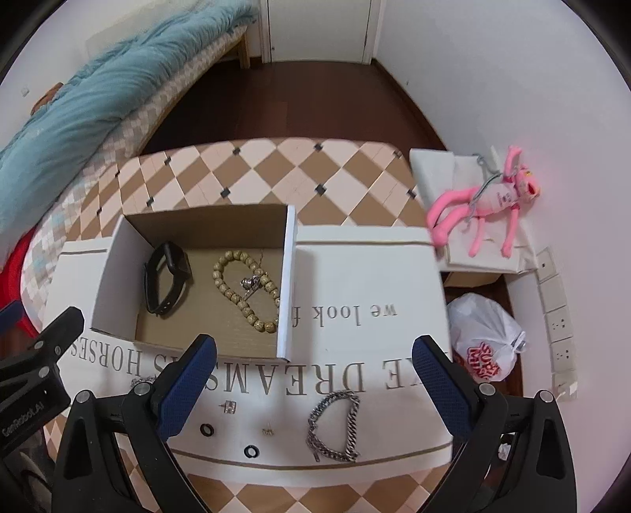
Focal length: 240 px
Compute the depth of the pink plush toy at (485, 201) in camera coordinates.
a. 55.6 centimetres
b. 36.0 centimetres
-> a
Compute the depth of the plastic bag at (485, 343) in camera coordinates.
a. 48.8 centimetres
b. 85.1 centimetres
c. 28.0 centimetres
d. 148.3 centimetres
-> a
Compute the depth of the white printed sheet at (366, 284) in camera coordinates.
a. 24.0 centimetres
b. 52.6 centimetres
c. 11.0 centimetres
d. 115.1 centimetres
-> a
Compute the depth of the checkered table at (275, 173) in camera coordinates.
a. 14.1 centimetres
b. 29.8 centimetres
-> b
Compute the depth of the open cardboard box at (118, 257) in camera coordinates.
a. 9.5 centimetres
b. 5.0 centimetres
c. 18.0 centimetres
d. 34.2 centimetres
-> c
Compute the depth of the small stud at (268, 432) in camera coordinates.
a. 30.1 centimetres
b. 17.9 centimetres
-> b
